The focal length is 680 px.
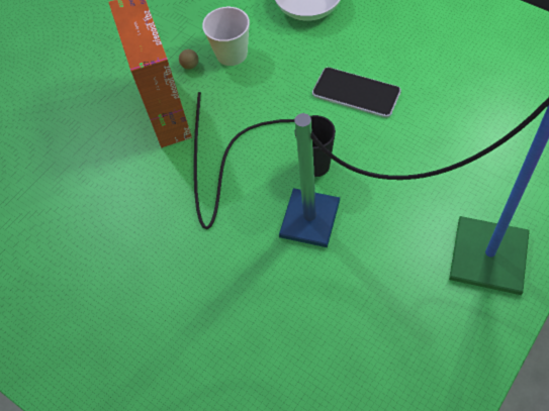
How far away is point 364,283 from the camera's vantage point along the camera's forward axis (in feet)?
3.659

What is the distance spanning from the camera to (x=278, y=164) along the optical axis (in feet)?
4.085

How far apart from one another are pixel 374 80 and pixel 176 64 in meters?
0.405

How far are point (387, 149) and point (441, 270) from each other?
0.254 meters

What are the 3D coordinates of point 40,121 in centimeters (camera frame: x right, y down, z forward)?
(-45.6, -16.4, 133.8)

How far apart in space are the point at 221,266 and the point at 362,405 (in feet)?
1.066

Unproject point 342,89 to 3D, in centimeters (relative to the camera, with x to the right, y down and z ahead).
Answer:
(13.2, -22.6, 131.0)

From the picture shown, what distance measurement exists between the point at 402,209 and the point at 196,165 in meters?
0.384

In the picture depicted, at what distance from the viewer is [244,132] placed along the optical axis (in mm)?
1282

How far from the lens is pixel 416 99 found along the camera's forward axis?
1.294 metres

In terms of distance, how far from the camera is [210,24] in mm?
1344

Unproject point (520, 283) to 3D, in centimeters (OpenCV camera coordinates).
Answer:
(39.5, 12.5, 107.7)

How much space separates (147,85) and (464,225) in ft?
1.913

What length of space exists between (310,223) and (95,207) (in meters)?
0.391

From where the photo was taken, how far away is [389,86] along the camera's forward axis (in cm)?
130.5

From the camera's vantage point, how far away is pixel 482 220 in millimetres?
1139

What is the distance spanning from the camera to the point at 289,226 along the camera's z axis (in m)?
1.162

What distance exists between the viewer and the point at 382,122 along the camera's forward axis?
1.273m
